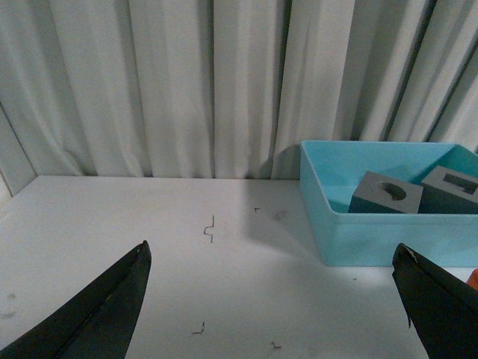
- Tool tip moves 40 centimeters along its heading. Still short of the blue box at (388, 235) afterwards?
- no
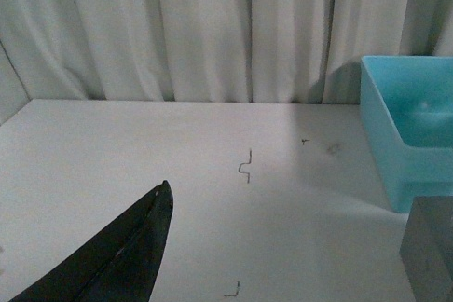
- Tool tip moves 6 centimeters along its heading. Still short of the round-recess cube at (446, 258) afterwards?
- yes
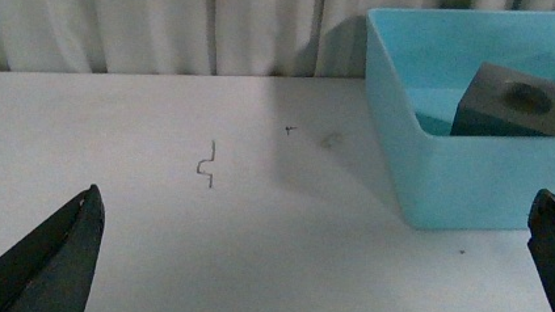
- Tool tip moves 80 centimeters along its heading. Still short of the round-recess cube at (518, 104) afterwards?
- no
